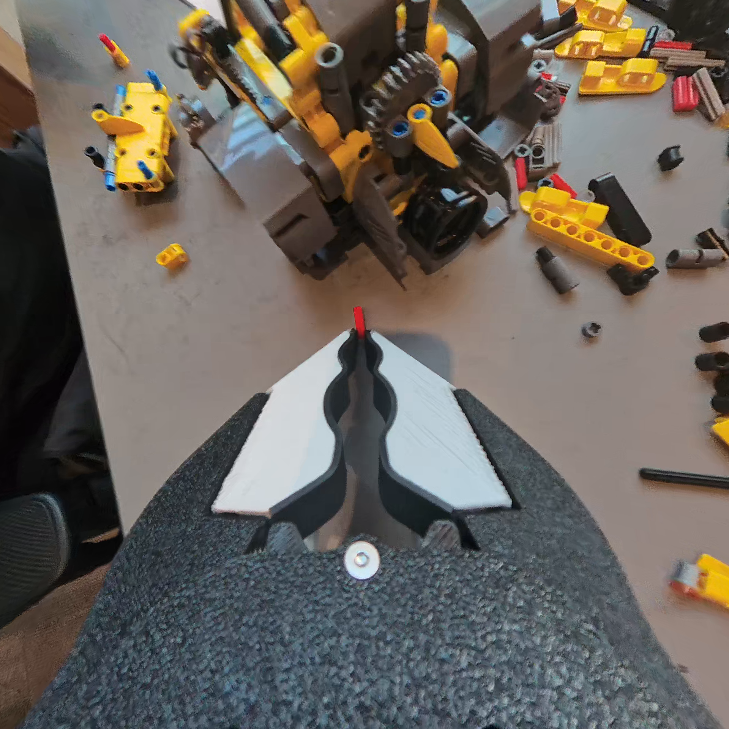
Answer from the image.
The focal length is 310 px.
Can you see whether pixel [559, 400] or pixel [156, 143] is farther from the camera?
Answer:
pixel [156, 143]
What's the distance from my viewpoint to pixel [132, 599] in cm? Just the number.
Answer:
5.0
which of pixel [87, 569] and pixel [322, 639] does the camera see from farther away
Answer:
pixel [87, 569]
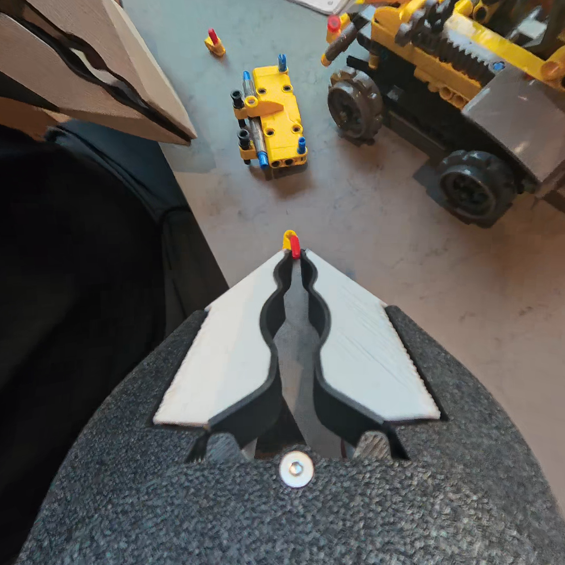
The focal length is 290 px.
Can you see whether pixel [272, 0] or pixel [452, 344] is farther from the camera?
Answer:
pixel [272, 0]
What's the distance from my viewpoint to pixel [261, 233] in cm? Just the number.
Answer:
18.9
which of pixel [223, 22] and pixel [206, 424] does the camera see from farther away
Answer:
pixel [223, 22]
